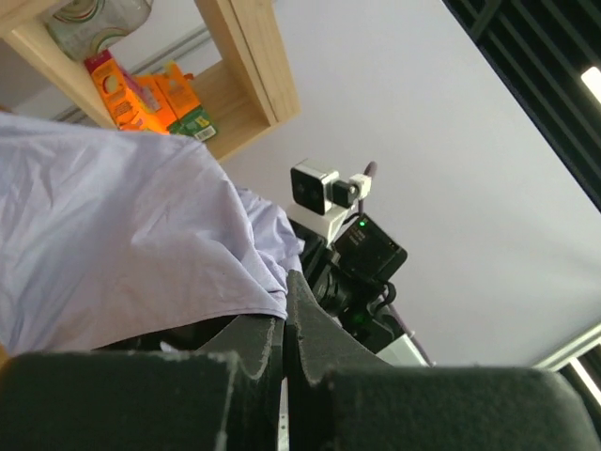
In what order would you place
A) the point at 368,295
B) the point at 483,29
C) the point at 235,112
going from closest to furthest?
the point at 368,295, the point at 235,112, the point at 483,29

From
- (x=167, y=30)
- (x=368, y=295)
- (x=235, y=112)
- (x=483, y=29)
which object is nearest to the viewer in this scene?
(x=368, y=295)

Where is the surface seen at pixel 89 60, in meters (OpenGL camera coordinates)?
(-0.316, 0.247, -0.597)

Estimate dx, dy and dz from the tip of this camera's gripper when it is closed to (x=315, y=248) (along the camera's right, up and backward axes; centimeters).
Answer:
(1.9, -0.1, -19.6)

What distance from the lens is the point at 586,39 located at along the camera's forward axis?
6.872 ft

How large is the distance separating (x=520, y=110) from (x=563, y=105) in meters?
1.709

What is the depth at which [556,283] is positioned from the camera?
867 mm

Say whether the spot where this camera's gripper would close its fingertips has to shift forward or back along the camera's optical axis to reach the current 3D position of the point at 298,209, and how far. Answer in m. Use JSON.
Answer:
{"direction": "forward", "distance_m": 0.239}

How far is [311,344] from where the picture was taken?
82mm

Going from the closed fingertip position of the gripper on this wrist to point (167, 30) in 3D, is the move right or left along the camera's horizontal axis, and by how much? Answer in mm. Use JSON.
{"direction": "left", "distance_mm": 320}

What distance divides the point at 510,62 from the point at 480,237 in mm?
2261

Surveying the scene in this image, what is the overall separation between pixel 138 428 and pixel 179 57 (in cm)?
106.4

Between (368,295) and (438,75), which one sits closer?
(368,295)

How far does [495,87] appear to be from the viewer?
929 millimetres

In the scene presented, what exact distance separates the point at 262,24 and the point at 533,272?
73.6 centimetres

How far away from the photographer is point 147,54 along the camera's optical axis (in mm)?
967

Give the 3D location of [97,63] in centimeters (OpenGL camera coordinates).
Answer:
(-30.3, 24.1, -59.3)

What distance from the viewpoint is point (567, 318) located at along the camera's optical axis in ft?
2.809

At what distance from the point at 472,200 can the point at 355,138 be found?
0.290 metres

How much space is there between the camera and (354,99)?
930 millimetres

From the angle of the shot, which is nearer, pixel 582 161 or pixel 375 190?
pixel 375 190

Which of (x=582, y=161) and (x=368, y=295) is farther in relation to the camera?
(x=582, y=161)

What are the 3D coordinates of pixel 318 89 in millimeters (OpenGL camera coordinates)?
(41, 310, -931)

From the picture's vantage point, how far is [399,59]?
3.096ft

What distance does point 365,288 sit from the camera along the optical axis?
444 mm

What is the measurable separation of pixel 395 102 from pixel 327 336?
0.919m

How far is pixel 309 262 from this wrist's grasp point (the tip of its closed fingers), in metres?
0.196
